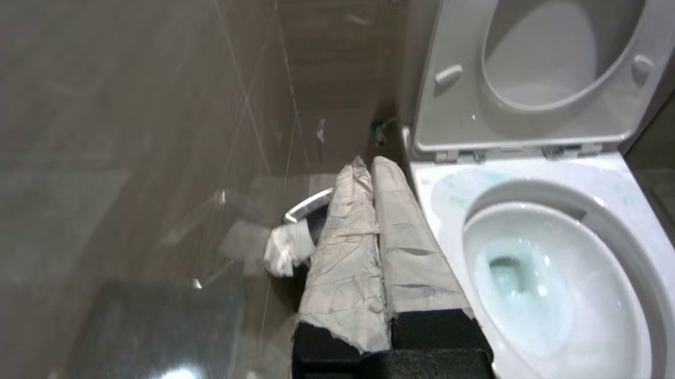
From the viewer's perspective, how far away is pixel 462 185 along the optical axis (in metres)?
0.69

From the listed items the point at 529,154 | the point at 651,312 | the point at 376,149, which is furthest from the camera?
the point at 376,149

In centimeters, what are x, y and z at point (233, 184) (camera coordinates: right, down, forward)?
(-15.5, -0.8, 55.5)

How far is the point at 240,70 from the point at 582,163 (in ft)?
2.13

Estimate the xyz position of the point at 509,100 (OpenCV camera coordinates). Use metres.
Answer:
(0.293, -0.151, 0.626)

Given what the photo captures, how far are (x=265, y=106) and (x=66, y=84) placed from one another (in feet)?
1.73

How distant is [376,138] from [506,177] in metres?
0.51

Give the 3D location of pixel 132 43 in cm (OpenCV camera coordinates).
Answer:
(-16.6, -11.9, 29.8)

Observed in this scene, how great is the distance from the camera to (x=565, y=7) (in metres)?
0.56

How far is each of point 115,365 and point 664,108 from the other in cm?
130.6

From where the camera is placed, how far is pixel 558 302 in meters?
0.70

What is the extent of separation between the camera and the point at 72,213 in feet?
0.76

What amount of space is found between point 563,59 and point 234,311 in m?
0.66

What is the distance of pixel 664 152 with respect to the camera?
1110mm

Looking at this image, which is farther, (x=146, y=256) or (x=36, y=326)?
(x=146, y=256)

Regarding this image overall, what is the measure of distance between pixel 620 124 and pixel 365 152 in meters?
0.68

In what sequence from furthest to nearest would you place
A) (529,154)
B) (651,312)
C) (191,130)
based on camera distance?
(529,154)
(651,312)
(191,130)

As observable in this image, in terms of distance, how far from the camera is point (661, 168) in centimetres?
115.8

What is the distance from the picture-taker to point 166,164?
35.5cm

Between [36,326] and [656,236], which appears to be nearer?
[36,326]

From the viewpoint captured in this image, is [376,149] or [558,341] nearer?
[558,341]

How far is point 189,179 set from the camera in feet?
1.34

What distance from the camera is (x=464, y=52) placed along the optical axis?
56.8 centimetres
